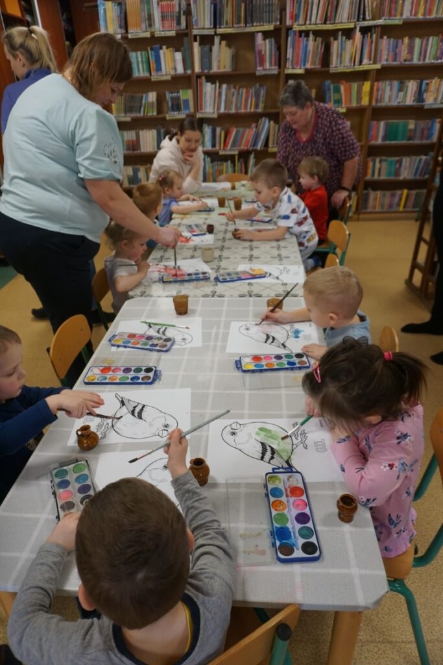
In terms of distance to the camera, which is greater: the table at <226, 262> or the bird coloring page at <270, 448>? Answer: the table
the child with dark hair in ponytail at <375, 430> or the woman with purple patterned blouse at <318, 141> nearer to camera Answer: the child with dark hair in ponytail
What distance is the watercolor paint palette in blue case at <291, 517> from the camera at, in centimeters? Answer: about 106.5 centimeters
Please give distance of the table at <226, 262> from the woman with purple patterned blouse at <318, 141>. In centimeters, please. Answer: about 130.1 centimeters
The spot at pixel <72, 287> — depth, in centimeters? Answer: about 192.8 centimeters
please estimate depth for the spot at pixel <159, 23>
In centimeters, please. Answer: about 423.0 centimeters
